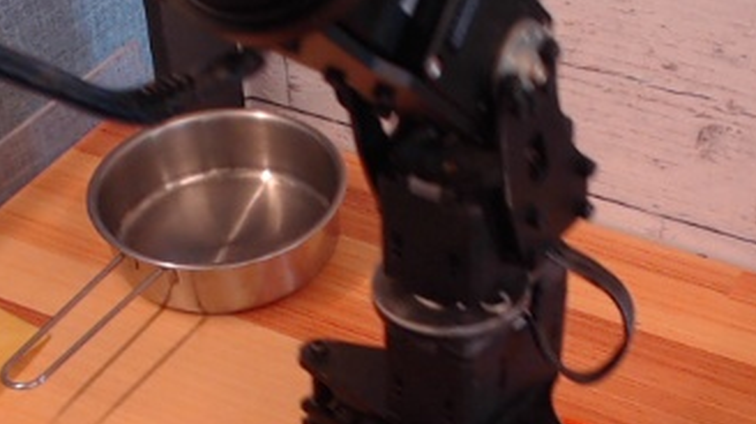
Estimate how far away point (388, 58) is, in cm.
26.3
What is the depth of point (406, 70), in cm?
26.4
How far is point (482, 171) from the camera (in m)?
0.325
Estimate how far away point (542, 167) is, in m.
0.325
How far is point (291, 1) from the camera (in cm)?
23.0
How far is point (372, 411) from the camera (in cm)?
38.5
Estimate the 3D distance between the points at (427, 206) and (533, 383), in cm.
7.6
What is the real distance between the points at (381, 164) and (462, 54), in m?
0.055
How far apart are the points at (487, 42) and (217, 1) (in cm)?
6.8
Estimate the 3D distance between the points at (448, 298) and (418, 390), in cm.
3.5
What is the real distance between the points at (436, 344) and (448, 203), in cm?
4.2
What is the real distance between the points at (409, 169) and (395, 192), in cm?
0.6
